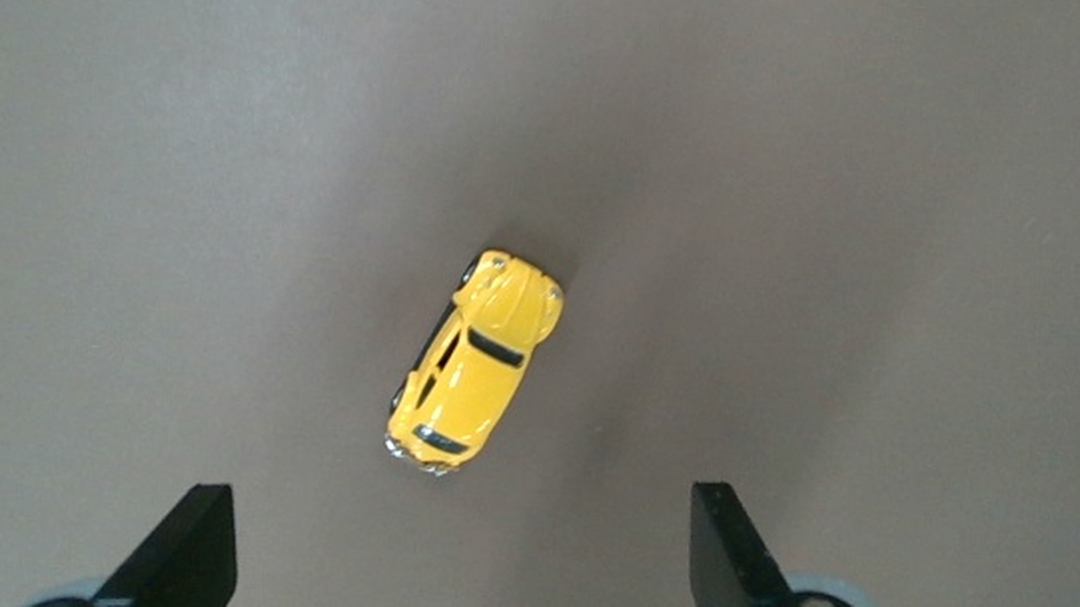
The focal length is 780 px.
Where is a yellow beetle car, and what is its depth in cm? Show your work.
Location: (504, 306)
Edge pixels: (415, 465), (530, 264)
Span in pixels = √((530 - 415)² + (465 - 264)²) = 232 px
Real span ≈ 11.0 cm
Distance = focal length × real span / span in pixels = 780 × 11.0 / 232 = 37.0 cm
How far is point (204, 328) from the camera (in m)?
0.354
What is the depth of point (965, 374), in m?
0.418
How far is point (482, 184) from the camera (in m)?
0.364
